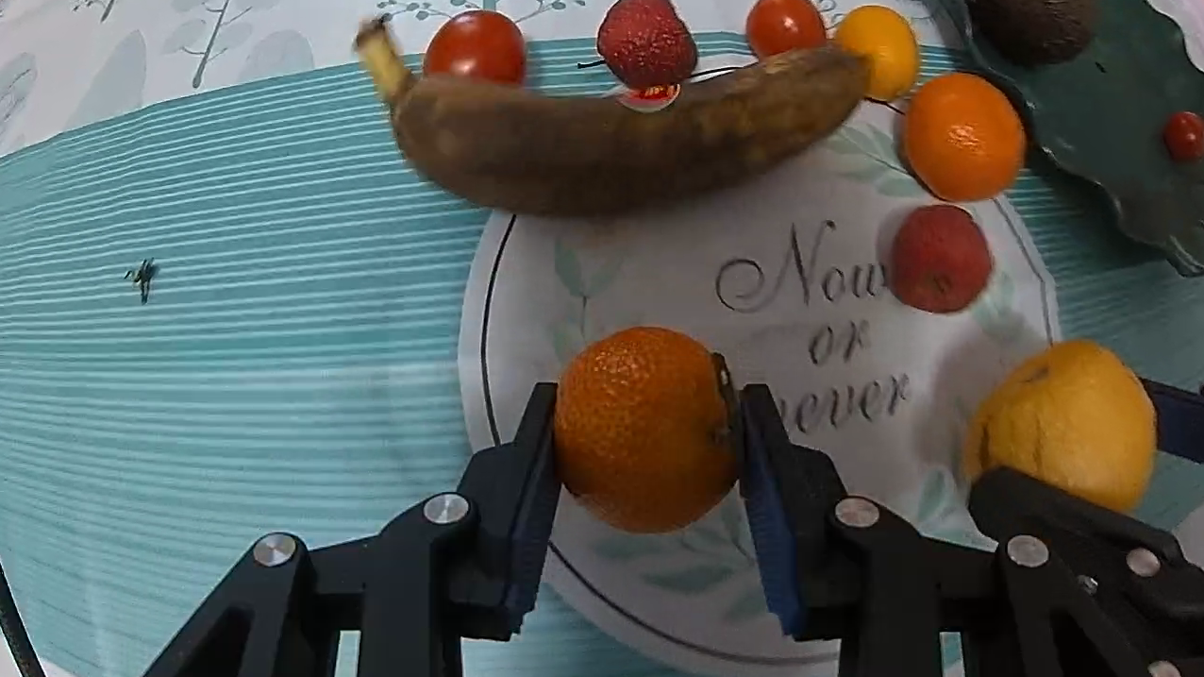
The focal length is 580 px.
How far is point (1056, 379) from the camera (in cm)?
10.8
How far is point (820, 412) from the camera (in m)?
0.156
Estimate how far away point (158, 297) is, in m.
0.145
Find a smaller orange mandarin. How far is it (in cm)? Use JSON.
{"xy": [640, 427], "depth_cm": 9.5}
